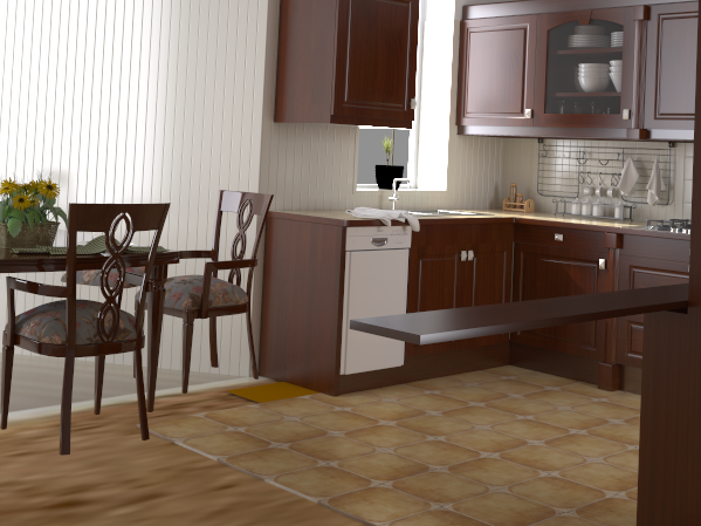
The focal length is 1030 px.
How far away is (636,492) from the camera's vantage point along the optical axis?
12.0ft

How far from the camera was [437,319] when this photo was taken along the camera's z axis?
2127 millimetres

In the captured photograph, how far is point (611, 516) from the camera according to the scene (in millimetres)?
3425

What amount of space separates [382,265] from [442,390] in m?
0.67

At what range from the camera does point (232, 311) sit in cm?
415

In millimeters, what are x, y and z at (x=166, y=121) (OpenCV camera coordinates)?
(-939, -723, 5303)

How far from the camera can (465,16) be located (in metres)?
6.02

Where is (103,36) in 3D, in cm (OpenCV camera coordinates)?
(-129, -117, 536)

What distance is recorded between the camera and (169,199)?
5333mm

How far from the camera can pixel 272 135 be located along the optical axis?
5.22 metres

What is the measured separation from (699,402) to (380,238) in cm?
257

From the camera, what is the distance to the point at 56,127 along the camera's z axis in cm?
548

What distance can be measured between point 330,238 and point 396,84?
2.85 feet

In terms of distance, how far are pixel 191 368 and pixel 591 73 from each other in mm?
2566

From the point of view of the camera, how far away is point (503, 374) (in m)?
5.52

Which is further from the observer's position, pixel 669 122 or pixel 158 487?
pixel 669 122

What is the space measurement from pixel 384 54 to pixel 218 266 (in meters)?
1.60

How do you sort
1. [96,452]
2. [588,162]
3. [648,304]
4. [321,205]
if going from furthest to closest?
[588,162]
[321,205]
[96,452]
[648,304]

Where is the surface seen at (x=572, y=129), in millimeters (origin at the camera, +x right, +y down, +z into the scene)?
(1198, -712, 5486)

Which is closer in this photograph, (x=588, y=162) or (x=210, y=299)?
(x=210, y=299)

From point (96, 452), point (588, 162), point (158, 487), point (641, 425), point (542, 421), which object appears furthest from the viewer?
point (588, 162)

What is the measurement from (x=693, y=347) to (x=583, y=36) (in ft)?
10.4
